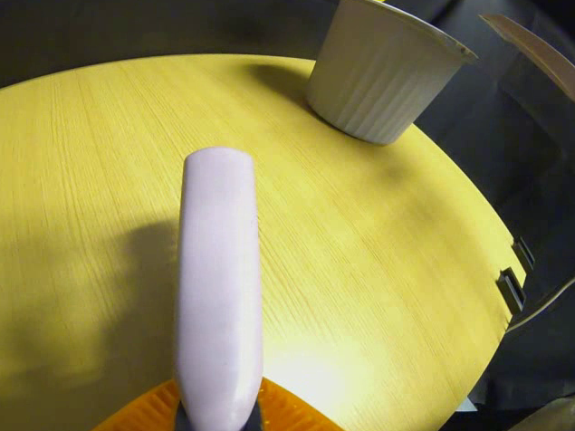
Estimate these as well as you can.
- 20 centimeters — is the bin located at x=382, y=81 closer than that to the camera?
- No.
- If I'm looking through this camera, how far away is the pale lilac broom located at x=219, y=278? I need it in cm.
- 11.2 centimeters.
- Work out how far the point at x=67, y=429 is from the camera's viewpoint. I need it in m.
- 0.092 meters.
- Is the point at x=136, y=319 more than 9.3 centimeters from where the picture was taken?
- Yes.
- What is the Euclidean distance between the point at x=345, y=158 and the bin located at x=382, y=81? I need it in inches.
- 5.3 inches.
